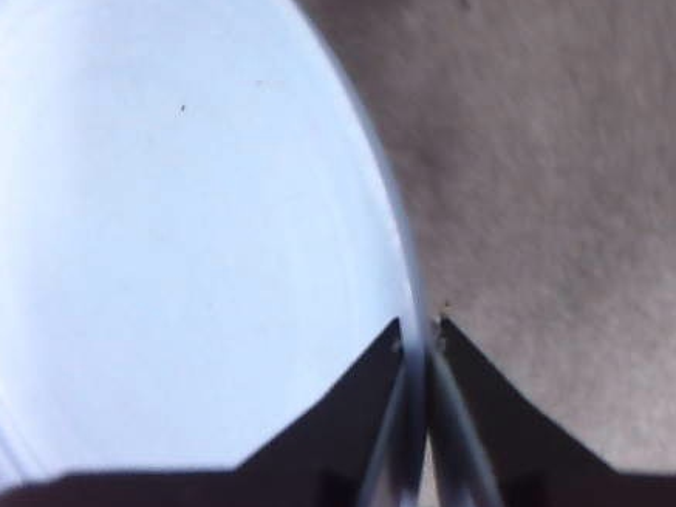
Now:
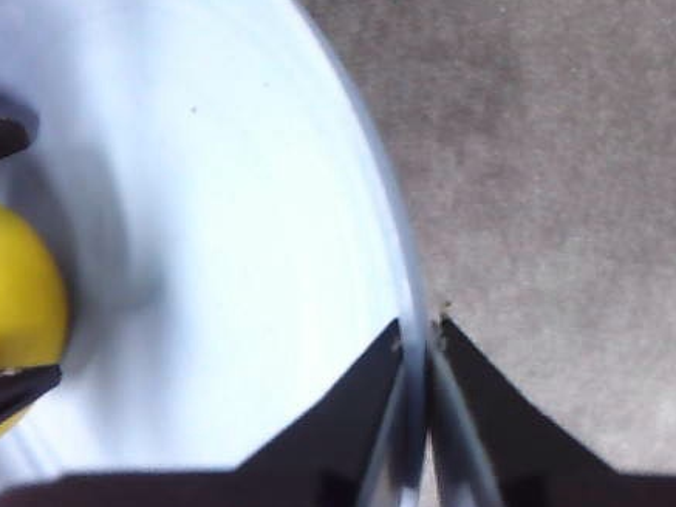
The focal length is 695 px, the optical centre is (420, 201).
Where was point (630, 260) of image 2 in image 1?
[529, 318]
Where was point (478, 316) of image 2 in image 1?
hidden
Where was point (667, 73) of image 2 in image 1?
[554, 157]
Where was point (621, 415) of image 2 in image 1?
hidden
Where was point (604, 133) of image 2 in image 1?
[504, 208]
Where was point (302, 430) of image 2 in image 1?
on the gripper
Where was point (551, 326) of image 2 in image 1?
hidden
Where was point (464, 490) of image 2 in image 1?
on the gripper
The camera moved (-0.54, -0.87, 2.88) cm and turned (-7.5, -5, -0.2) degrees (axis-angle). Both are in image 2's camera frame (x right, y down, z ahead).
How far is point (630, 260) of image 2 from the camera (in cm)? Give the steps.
In image 1: (529, 318)
Lens distortion: small
Without the rotation = (529, 318) rotated by (7.5, 5, 0.2) degrees = (590, 228)
Disparity in x = 590 - 630 = -40 px
Pixels from centre = 590 - 420 = 170 px
Depth = (focal length · move right - pixels from centre · move ahead) / disparity = (695 · (-0.54) - 170 · 2.88) / (-40) = (-375.3 - 489.6) / (-40) = -864.9 / (-40) = 21.6 cm
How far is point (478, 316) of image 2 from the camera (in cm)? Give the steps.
In image 1: hidden, so can't triangulate
Depth ≈ 24.4 cm
